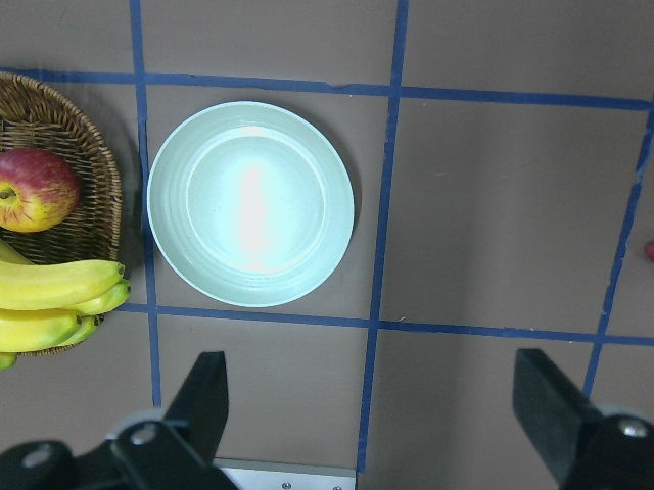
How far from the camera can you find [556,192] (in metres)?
0.464

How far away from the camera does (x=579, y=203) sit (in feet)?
1.528

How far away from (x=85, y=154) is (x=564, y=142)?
1.488 feet

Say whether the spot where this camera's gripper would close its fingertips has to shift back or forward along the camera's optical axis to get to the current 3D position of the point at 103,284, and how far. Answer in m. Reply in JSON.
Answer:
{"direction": "forward", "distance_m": 0.250}

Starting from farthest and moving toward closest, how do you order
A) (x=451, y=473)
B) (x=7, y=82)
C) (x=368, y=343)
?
(x=451, y=473) → (x=368, y=343) → (x=7, y=82)

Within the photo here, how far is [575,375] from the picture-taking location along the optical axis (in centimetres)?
52.0

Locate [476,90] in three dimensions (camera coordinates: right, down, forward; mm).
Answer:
(130, -141, 439)

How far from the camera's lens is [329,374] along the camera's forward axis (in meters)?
0.531

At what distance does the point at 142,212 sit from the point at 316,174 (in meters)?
0.183

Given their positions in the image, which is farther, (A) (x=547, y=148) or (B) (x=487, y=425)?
(B) (x=487, y=425)

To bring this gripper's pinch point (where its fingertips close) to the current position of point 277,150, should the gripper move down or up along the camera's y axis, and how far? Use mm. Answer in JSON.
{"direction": "up", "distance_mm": 127}

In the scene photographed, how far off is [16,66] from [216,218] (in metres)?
0.233

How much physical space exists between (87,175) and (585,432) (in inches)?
18.75

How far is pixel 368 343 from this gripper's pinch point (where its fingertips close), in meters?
0.367

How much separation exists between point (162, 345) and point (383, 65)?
1.226 ft

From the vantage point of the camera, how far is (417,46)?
0.430 m

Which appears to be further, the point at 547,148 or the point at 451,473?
the point at 451,473

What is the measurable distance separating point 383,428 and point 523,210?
28.8cm

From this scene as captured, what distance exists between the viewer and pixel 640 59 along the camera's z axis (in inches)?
16.80

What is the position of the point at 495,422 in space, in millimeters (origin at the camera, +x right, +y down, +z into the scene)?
(181, 202, 541)

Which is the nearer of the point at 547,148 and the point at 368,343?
the point at 547,148

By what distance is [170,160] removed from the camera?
0.448 meters

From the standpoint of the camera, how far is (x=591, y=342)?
50.8 centimetres

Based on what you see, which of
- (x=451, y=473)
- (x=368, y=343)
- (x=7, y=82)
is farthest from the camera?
(x=451, y=473)

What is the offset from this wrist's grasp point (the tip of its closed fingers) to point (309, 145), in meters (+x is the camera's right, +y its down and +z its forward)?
(-0.036, -0.130, 0.285)

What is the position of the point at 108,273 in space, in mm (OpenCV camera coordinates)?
(-194, 25, 409)

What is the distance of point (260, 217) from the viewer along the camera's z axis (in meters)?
0.475
